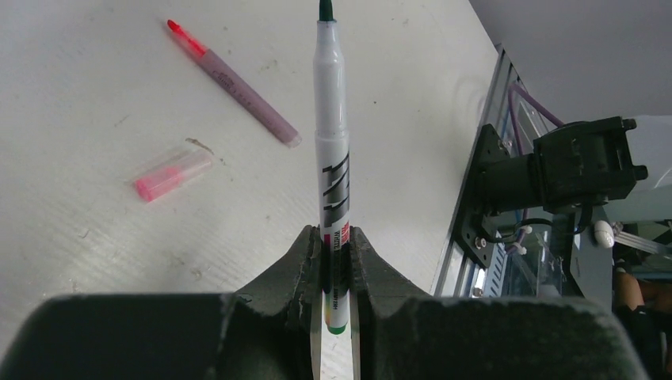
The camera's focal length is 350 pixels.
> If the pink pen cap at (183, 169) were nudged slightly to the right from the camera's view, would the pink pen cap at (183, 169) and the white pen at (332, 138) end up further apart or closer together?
Closer together
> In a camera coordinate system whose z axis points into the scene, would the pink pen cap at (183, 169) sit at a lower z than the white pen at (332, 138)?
No
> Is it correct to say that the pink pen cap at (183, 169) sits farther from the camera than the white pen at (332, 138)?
Yes
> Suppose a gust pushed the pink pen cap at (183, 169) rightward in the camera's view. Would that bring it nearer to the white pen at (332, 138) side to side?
Yes
